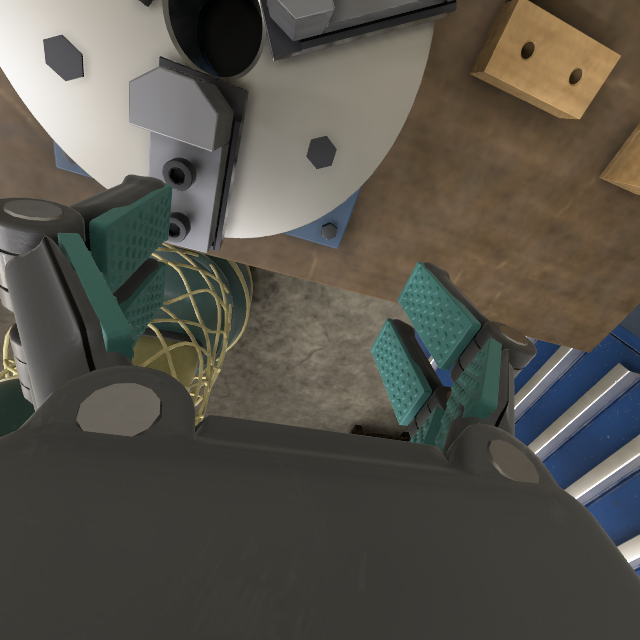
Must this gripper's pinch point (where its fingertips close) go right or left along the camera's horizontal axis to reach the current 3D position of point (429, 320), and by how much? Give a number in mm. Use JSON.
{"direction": "right", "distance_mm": 53}

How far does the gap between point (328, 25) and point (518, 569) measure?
0.582 ft

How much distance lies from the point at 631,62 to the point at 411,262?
8.54 inches

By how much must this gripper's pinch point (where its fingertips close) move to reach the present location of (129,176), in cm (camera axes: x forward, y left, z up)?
(-2.9, 4.8, 3.3)

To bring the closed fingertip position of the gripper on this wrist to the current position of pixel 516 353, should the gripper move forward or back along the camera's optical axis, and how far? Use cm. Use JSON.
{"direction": "back", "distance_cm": 3.9}

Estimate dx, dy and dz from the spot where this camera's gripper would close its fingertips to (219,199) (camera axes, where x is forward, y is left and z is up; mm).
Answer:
(49, 44, 56)

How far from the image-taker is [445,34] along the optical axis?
224 mm

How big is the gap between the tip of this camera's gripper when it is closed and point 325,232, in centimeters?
16.6

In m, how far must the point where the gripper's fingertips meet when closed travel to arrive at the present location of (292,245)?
0.184

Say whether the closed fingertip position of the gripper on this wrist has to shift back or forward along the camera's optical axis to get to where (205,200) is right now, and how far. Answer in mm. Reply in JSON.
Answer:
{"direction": "forward", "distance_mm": 34}

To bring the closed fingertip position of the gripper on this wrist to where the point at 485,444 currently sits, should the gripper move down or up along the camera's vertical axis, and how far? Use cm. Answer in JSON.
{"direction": "down", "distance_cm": 3.2}

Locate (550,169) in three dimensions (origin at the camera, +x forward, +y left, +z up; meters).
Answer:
(0.283, -0.206, 0.135)

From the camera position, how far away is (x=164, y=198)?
4.02 inches

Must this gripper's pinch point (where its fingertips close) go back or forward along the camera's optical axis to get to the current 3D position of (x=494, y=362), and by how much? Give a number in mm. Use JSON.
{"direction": "back", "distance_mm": 49}

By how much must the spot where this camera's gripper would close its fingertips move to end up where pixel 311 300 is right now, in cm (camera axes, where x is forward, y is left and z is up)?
(114.0, 2.2, 6.6)

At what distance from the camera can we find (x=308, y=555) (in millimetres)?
29

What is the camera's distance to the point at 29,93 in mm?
157

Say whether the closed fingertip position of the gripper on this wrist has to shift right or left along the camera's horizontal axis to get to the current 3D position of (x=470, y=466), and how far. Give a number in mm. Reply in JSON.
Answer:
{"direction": "right", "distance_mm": 34}

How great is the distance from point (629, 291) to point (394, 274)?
0.286 metres

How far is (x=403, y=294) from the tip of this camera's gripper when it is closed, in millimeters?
49
